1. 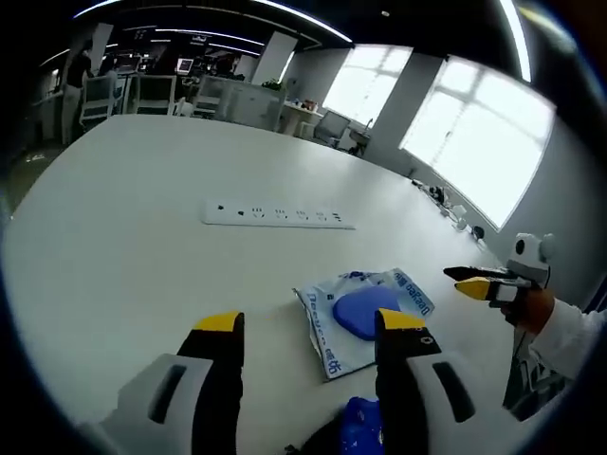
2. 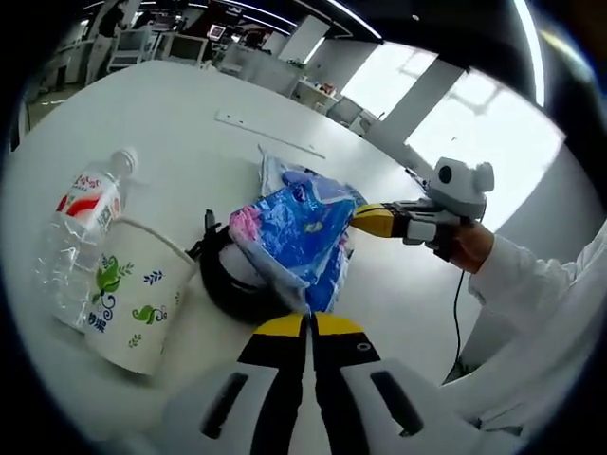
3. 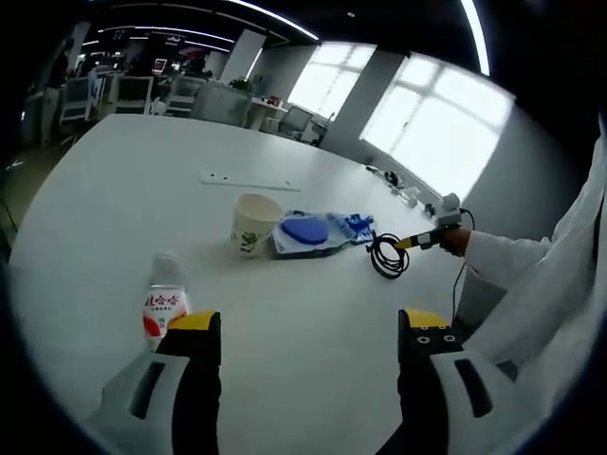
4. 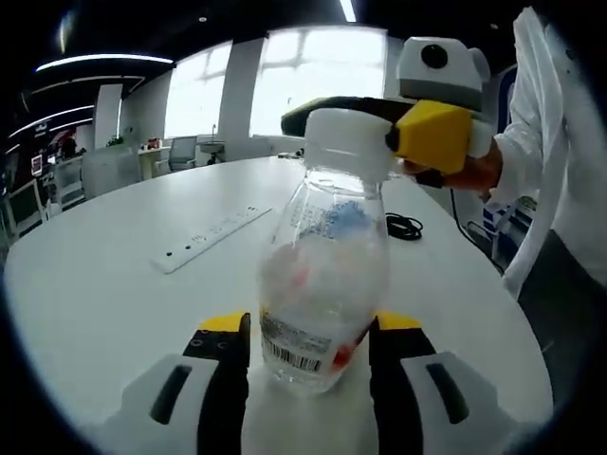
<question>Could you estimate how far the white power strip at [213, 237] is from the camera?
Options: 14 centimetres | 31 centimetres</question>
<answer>31 centimetres</answer>
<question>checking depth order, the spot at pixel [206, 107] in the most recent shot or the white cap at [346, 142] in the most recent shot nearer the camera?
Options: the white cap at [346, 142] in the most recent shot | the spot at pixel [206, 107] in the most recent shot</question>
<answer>the white cap at [346, 142] in the most recent shot</answer>
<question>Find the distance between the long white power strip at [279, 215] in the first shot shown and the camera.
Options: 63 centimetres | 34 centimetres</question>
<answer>34 centimetres</answer>
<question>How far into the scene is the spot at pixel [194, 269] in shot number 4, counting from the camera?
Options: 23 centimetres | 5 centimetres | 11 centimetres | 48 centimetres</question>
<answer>23 centimetres</answer>
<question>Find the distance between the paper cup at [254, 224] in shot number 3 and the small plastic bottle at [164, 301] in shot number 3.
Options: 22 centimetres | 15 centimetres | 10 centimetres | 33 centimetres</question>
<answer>15 centimetres</answer>
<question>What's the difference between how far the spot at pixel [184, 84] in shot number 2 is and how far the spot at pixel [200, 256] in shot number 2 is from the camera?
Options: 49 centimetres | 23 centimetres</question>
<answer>23 centimetres</answer>
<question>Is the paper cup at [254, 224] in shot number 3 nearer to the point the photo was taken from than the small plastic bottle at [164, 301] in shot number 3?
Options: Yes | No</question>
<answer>No</answer>
